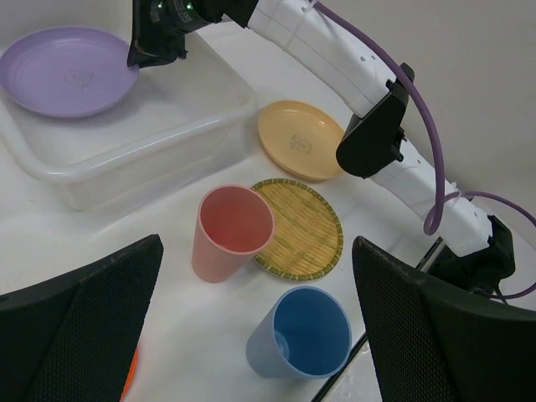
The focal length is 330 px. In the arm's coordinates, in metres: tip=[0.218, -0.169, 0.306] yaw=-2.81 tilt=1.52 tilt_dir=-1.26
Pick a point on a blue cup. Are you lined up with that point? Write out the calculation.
Blue cup: at (302, 341)
Where the gripper would land if lowered straight down: (175, 361)
Gap right in the image: about 0.143 m
Gap up in the image: about 0.026 m
Image right, in the arm's axes = (cos(yaw), sin(yaw)) = (cos(-2.81), sin(-2.81)) = (-0.946, -0.326)
Image up, in the arm's axes = (-sin(yaw), cos(yaw)) = (0.326, -0.946)
Move = gap right * image right + gap up * image up = 0.143 * (-0.946, -0.326) + 0.026 * (0.326, -0.946) = (-0.127, -0.071) m
Target = tip + move = (0.218, -0.169) + (-0.127, -0.071) = (0.091, -0.240) m
Length of the move = sqrt((-0.127)^2 + (-0.071)^2) = 0.145 m
Lined up (within 0.02 m)? 0.145 >= 0.02, so no
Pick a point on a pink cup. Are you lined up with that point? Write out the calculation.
Pink cup: at (235, 226)
Where the gripper would land if lowered straight down: (175, 361)
Gap right in the image: about 0.044 m
Gap up in the image: about 0.151 m
Image right, in the arm's axes = (cos(yaw), sin(yaw)) = (cos(-2.81), sin(-2.81)) = (-0.946, -0.326)
Image up, in the arm's axes = (-sin(yaw), cos(yaw)) = (0.326, -0.946)
Move = gap right * image right + gap up * image up = 0.044 * (-0.946, -0.326) + 0.151 * (0.326, -0.946) = (0.008, -0.157) m
Target = tip + move = (0.218, -0.169) + (0.008, -0.157) = (0.226, -0.326) m
Length of the move = sqrt(0.008^2 + (-0.157)^2) = 0.157 m
Lined up (within 0.02 m)? 0.157 >= 0.02, so no
